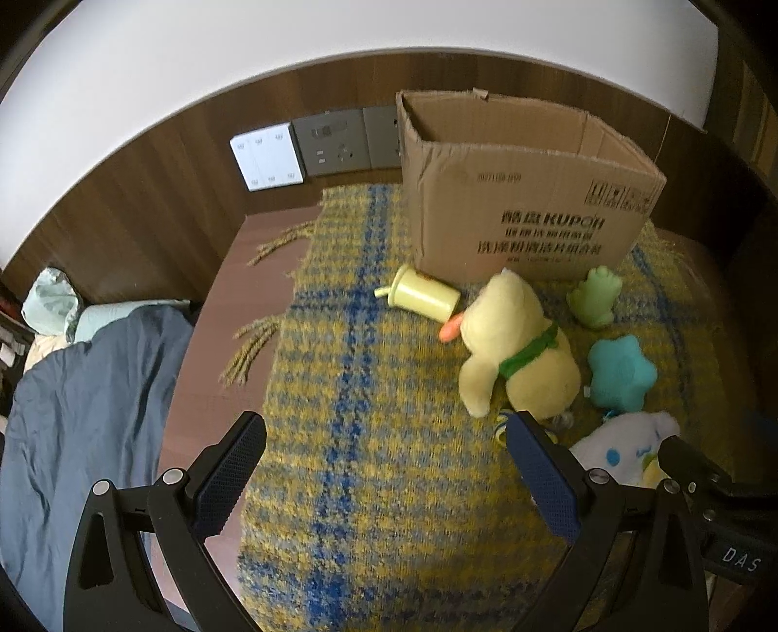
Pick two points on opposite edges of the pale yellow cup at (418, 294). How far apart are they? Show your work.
Actual size ≈ 5.4 cm
Edge pixels: (393, 281), (452, 313)
Size in the image = √((452 - 393)² + (313 - 281)²) = 67 px
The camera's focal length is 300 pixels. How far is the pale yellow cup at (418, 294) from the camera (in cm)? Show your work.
Depth = focal length × actual size / size in the image = 300 × 5.4 / 67 = 24.2 cm
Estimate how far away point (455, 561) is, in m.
0.153
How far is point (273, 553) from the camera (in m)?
0.166
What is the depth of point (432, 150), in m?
0.155
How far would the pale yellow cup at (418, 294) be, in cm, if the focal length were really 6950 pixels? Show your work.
Depth = focal length × actual size / size in the image = 6950 × 5.4 / 67 = 560.1 cm
